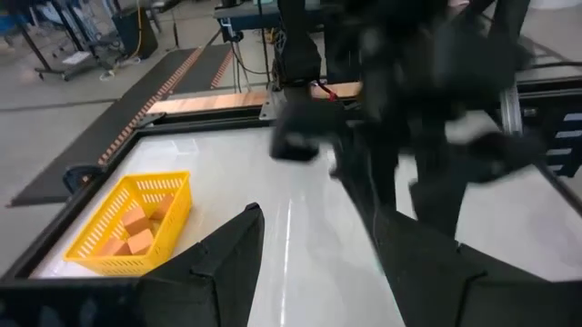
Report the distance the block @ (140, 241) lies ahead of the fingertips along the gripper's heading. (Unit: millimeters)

229 millimetres

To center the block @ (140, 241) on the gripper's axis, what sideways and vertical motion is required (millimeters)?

left 211 millimetres / down 167 millimetres

